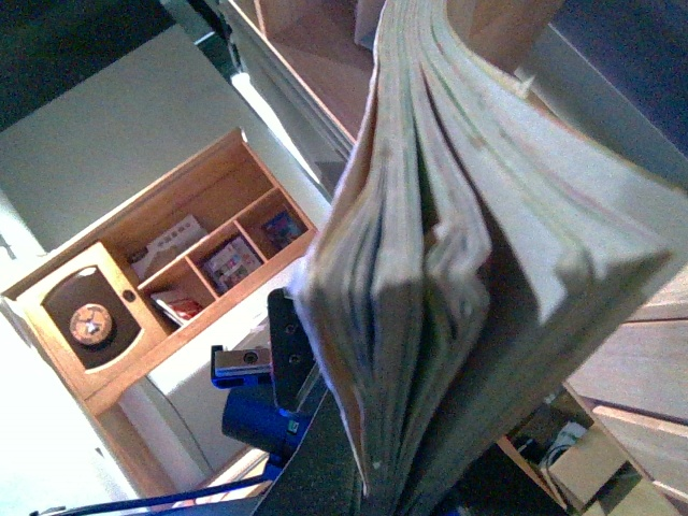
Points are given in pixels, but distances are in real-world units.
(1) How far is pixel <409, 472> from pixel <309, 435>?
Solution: Roughly 1.7 cm
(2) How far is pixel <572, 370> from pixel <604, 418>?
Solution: Roughly 68.8 cm
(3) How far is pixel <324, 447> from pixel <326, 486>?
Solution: Roughly 0.8 cm
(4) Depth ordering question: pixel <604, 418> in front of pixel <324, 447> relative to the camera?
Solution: No
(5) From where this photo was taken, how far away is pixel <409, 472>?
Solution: Roughly 6.5 cm
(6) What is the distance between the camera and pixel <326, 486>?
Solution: Roughly 6.1 cm
